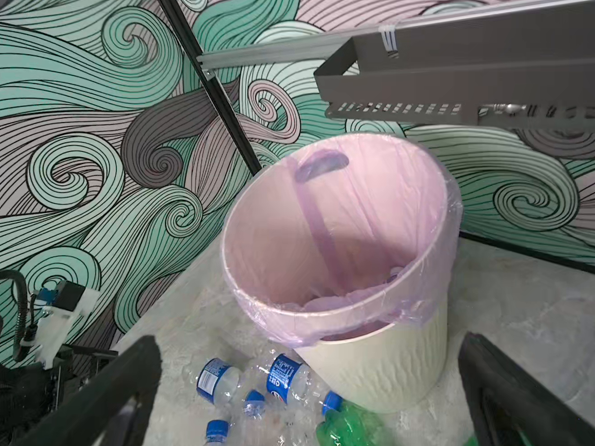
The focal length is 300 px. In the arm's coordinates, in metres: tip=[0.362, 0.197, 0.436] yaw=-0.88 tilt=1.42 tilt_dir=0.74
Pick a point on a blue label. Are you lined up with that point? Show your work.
Blue label: at (285, 367)
Spot straight below the gripper: below the image
Gap right in the image: about -0.151 m
Gap up in the image: about 0.178 m
Image right, in the arm's axes = (cos(yaw), sin(yaw)) = (cos(-0.88), sin(-0.88)) = (0.637, -0.771)
Image up, in the arm's axes = (-sin(yaw), cos(yaw)) = (0.771, 0.637)
Move = gap right * image right + gap up * image up = -0.151 * (0.637, -0.771) + 0.178 * (0.771, 0.637) = (0.041, 0.230) m
New position = tip + move = (0.362, 0.197) + (0.041, 0.230) = (0.403, 0.427) m
Distance to move = sqrt(0.041^2 + 0.230^2) = 0.234 m
Lined up (within 0.02 m)? 0.234 >= 0.02, so no
